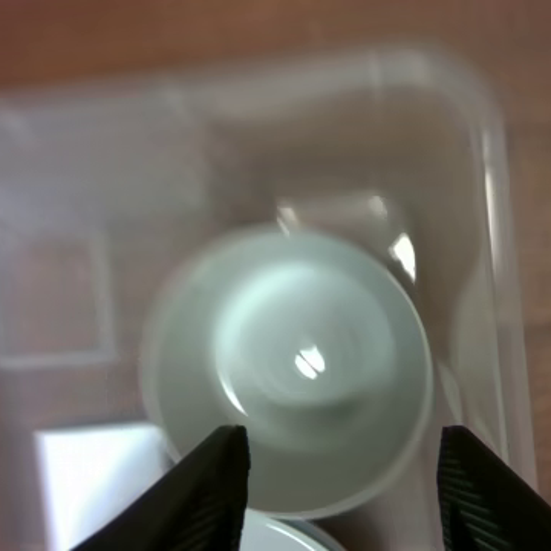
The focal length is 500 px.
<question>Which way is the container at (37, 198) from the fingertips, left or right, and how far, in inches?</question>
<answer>From here, 6.8in left.</answer>
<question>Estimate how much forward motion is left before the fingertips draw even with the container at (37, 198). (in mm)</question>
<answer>Roughly 205mm.</answer>
